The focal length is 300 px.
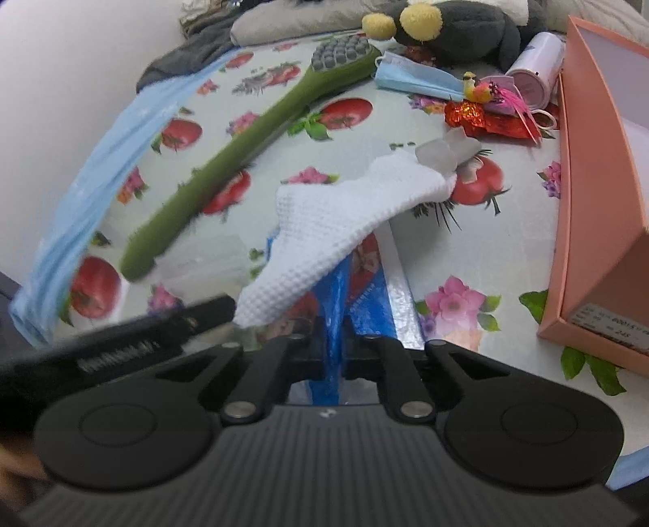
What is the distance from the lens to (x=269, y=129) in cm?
33.5

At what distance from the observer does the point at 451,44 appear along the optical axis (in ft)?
0.945

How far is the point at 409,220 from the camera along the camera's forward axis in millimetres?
238

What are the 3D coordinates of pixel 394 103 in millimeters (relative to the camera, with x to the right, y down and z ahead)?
(78, -178, 324)

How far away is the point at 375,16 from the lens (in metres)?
0.330

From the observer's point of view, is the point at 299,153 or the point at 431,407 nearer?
the point at 431,407

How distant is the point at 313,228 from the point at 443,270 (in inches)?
4.10

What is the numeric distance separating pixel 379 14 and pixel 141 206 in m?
0.420

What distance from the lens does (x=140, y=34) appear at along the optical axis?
106.0 centimetres

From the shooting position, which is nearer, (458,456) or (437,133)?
(458,456)

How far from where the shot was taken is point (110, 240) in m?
0.282

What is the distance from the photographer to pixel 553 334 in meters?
0.147

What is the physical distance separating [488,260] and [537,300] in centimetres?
4.8

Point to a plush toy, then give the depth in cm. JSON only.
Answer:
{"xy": [458, 28], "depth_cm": 25.9}

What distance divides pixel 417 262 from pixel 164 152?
14.59 inches

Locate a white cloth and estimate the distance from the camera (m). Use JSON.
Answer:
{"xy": [340, 219], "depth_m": 0.160}

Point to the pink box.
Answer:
[596,202]

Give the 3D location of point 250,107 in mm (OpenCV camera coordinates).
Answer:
(-119, -218, 407)

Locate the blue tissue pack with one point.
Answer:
(365, 292)

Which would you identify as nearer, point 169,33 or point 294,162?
point 294,162

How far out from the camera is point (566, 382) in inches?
5.45
